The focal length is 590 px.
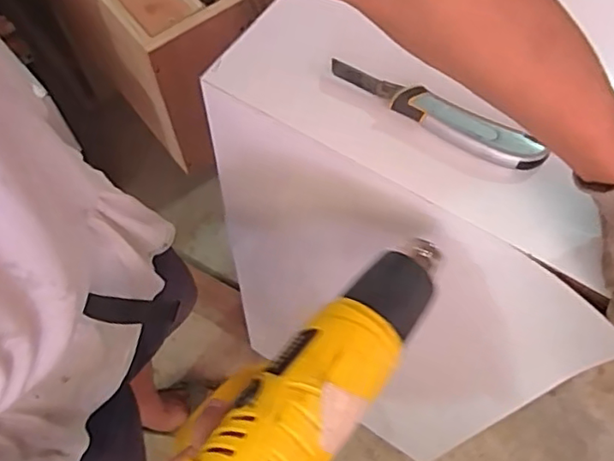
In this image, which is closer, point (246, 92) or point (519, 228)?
point (519, 228)

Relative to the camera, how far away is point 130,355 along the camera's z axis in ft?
2.03

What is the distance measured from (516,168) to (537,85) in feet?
0.60

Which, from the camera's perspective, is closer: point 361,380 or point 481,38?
point 481,38

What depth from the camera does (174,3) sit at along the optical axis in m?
0.84

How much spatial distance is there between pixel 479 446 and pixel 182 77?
91.1 cm

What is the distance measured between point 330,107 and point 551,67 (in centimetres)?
24.2

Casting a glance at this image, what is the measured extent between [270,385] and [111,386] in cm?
27.3

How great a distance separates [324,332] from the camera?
16.57 inches

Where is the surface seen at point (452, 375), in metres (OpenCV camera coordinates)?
(0.181, 0.181, 0.747)

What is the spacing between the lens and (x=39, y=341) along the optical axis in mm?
396

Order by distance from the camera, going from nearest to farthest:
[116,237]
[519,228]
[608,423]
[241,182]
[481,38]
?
1. [481,38]
2. [519,228]
3. [116,237]
4. [241,182]
5. [608,423]

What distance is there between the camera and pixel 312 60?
1.834 ft

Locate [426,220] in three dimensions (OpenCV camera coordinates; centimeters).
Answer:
(10.3, -0.8, 51.2)

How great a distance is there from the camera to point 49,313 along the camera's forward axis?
38.6 cm

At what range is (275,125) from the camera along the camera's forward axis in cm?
54.0

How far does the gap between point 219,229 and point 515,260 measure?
101.2 centimetres

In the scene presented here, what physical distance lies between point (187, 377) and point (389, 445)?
432 mm

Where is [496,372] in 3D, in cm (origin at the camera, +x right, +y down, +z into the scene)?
(20.8, 15.6, 66.1)

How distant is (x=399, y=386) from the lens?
87.8 cm

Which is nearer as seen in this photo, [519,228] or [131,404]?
[519,228]

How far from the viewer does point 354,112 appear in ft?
1.76

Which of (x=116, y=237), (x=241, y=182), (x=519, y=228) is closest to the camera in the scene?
(x=519, y=228)
